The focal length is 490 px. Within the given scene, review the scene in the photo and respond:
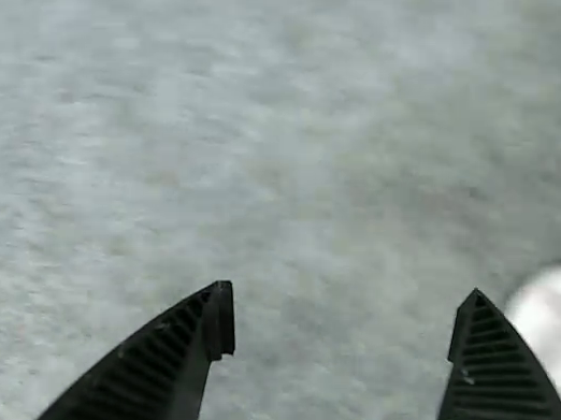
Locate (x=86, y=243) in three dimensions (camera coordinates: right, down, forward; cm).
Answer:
(-7.6, 1.3, 18.8)

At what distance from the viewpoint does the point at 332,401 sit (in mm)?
242

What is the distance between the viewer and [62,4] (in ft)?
0.475

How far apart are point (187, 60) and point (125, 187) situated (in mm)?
53

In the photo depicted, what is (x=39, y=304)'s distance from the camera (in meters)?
0.203

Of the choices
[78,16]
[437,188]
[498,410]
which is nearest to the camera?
[498,410]

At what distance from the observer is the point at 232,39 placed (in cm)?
15.3

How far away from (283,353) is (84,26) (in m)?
0.157

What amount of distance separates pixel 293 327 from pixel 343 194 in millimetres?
69

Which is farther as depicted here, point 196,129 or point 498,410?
point 196,129

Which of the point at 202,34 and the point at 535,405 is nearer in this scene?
the point at 535,405

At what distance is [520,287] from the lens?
212 millimetres

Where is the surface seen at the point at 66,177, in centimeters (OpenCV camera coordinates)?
(-7.8, -1.2, 17.4)

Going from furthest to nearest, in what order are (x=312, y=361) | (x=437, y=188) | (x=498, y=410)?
(x=312, y=361) → (x=437, y=188) → (x=498, y=410)

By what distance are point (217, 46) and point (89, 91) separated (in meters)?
0.045

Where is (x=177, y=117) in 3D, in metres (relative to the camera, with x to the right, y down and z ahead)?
(-0.035, -0.031, 0.165)

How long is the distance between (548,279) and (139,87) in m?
0.179

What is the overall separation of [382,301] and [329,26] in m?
0.116

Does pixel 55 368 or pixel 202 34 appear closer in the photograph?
pixel 202 34

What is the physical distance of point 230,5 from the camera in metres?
0.148

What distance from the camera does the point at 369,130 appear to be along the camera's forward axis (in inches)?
6.74

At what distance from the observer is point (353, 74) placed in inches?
6.32

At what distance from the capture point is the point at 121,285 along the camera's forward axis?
199 mm
